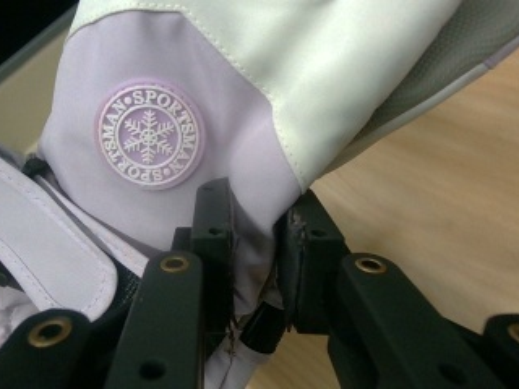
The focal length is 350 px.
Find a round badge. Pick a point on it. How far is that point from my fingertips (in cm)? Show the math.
Where the fingertips would meet: at (244, 214), depth ≈ 11.2 cm
Round badge: at (150, 136), depth ≈ 9.2 cm
Ahead = object depth − fingertip depth = 9.2 − 11.2 = -2.0 cm
Right of the fingertips ≈ -2.6 cm
Down from the fingertips ≈ -2.1 cm
Straight-line distance = √(ahead² + right² + down²) = √((-2.0)² + (-2.6)² + (-2.1)²) = 3.9 cm
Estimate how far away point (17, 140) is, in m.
0.409
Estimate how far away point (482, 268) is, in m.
0.210
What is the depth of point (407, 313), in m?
0.058
